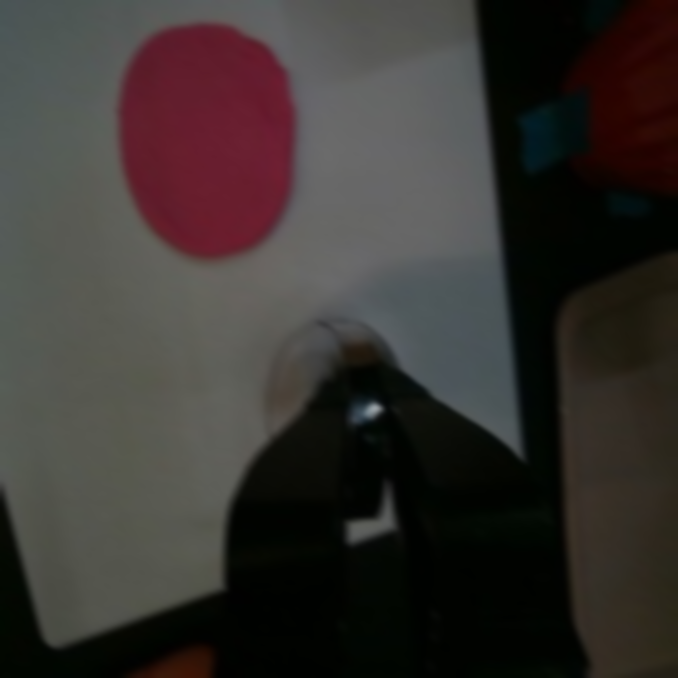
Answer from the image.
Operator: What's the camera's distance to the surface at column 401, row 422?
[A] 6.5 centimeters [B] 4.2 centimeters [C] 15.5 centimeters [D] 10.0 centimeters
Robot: [D]
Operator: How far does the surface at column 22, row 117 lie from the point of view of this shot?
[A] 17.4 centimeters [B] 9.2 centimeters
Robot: [A]
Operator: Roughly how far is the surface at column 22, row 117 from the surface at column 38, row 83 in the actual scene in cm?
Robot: 1.3 centimeters.
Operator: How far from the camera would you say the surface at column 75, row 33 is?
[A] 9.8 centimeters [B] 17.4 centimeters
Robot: [B]
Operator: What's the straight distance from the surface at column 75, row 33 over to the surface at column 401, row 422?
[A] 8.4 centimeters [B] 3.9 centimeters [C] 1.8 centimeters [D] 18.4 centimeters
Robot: [D]
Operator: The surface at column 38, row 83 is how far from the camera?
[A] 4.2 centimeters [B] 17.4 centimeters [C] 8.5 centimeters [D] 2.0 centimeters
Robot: [B]
